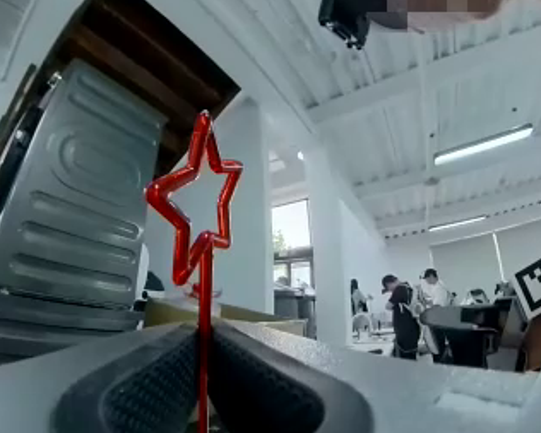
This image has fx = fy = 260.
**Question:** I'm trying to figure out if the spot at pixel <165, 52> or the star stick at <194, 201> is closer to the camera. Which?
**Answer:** the spot at pixel <165, 52>

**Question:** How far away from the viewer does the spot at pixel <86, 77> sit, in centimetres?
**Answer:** 71.0 cm

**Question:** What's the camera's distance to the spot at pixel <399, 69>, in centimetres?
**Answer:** 194.6 cm

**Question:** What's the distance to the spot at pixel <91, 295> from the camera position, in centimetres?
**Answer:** 65.5 cm

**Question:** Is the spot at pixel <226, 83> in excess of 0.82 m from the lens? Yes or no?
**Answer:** yes

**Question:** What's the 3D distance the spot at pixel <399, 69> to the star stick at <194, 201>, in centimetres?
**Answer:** 203.3 cm

